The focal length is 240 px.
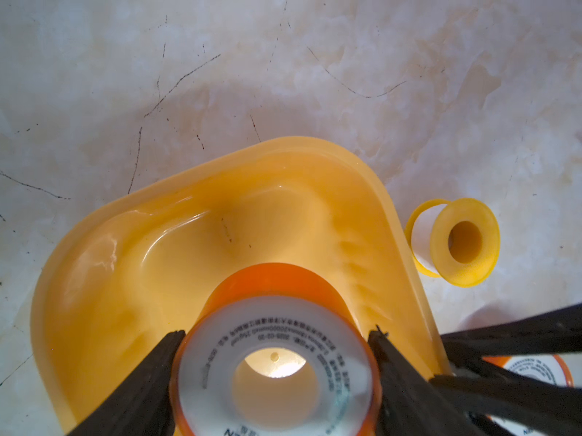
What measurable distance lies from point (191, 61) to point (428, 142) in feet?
0.578

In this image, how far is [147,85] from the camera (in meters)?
0.147

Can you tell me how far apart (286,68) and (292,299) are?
0.496 feet

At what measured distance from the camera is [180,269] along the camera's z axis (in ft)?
0.501

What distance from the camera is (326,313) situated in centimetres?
7.2

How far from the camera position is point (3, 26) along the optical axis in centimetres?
12.8

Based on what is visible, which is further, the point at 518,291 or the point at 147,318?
the point at 518,291

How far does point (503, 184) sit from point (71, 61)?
314 millimetres

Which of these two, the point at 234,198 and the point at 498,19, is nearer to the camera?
the point at 234,198

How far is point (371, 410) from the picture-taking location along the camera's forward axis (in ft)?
0.261

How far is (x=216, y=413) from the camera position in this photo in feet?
0.262

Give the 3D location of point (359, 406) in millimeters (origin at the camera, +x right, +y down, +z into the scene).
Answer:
(21, 54, 79)

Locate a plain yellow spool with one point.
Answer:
(463, 242)

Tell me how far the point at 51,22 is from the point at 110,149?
79 mm

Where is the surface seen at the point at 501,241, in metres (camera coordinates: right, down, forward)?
(0.162, 0.016, 0.206)

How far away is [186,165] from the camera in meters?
0.154

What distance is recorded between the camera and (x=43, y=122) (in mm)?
135
